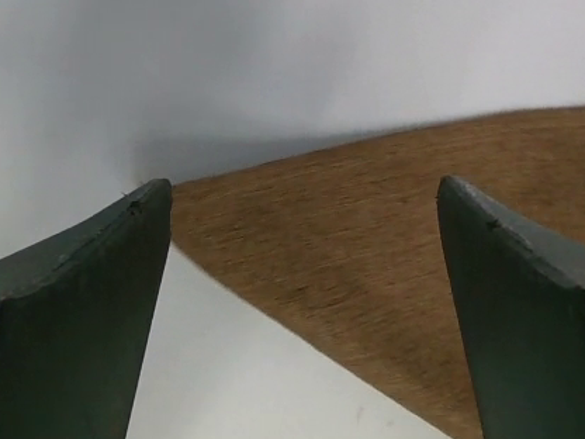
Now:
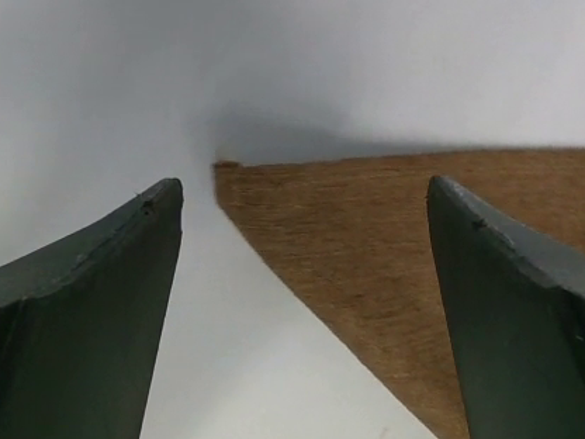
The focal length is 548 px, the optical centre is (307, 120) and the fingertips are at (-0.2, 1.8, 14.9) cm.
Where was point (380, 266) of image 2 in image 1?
[318, 258]
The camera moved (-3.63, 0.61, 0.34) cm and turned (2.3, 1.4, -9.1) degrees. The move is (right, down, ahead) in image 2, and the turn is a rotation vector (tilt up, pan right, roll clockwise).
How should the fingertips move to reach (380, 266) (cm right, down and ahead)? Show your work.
In image 1: (318, 258)
Lens distortion: small
With the camera's turn undone = (318, 258) rotated by (-2.3, -1.4, 9.1) degrees = (281, 281)
Parallax in x = 281 - 380 = -99 px
Pixels from centre = 281 - 307 = -26 px
Depth = (focal length * move right - pixels from centre * move ahead) / parallax = (548 * (-3.63) - (-26) * 0.34) / (-99) = (-1989.24 - (-8.84)) / (-99) = -1980.4 / (-99) = 20.0 cm
Right of the camera = (x - centre x) * depth / focal length = (380 - 307) * 20.0 / 548 = 2.7 cm
Down from the camera = (y - centre y) * depth / focal length = (266 - 120) * 20.0 / 548 = 5.3 cm
From the fingertips = (right, down, depth) - fingertips = (2.7, 5.3, 20.0) - (-0.2, 1.8, 14.9) = (2.9, 3.5, 5.1) cm
Is that point where the fingertips would close? no
